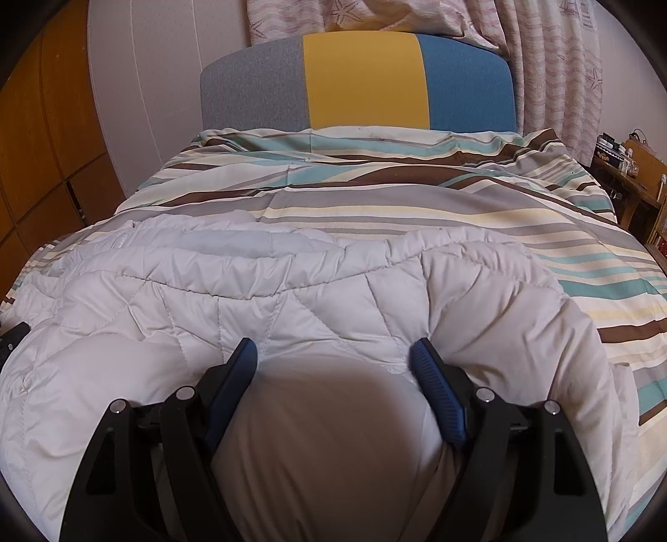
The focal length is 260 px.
Operator: Which is nearer to us in this shot, the striped bed @ [416, 200] or pixel [183, 410]?
Robot: pixel [183, 410]
Operator: From the camera's viewpoint, is pixel [347, 229] closer in than pixel [272, 392]? (yes/no)
Robot: no
Operator: How far does the striped bed @ [416, 200] sit from pixel [272, 392] (inches)?
Robot: 8.9
